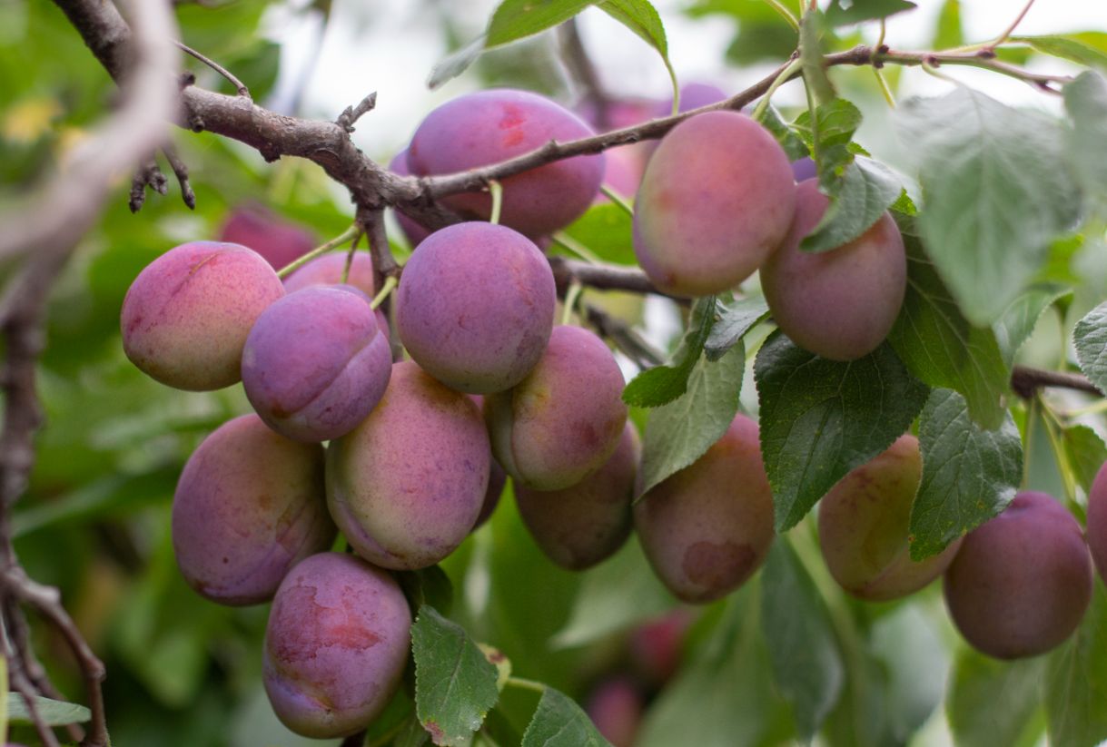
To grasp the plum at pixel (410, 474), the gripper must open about 4 centimeters.
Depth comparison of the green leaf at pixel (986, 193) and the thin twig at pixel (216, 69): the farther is the thin twig.
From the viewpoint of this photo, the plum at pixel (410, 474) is 39 centimeters away.
